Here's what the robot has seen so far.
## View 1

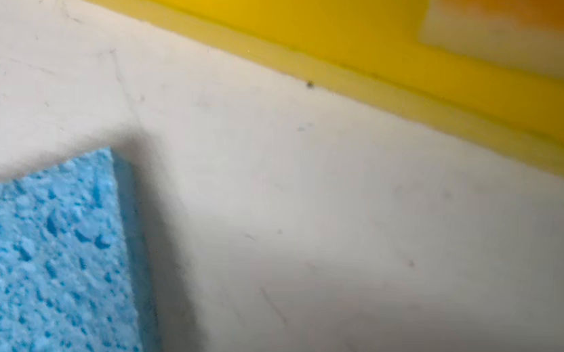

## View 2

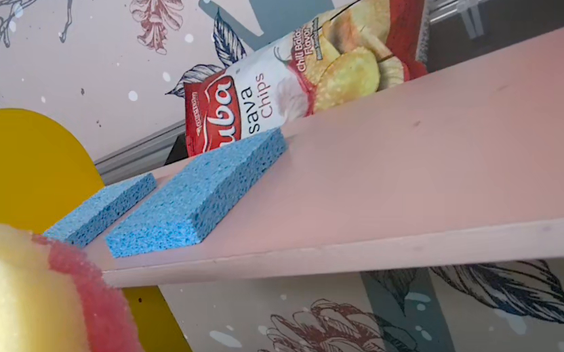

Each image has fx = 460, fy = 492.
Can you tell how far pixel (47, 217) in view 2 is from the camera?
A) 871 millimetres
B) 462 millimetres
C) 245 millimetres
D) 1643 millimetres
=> B
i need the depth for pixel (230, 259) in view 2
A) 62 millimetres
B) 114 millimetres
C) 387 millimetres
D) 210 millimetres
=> D
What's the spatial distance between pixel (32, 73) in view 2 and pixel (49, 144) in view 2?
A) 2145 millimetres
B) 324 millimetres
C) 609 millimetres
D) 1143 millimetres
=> B
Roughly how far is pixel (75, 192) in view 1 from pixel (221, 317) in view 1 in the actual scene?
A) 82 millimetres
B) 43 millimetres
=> B
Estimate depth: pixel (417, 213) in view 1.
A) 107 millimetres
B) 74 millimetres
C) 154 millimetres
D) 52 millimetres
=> A
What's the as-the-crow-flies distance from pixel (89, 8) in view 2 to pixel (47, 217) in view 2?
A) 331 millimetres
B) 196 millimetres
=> A
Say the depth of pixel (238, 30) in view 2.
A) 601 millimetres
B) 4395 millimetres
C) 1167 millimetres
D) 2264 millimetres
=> A
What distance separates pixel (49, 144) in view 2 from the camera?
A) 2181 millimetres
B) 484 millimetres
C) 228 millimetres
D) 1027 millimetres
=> B
